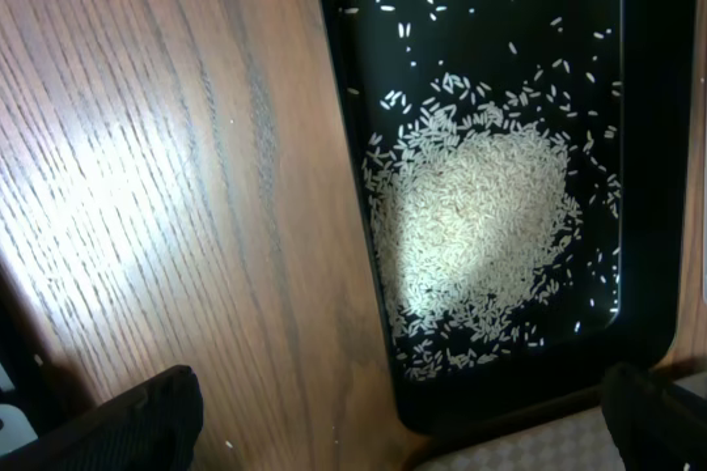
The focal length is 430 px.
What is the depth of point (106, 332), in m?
0.233
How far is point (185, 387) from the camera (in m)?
0.094
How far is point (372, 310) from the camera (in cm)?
26.5
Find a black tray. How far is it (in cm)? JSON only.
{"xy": [466, 397], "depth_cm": 28.9}
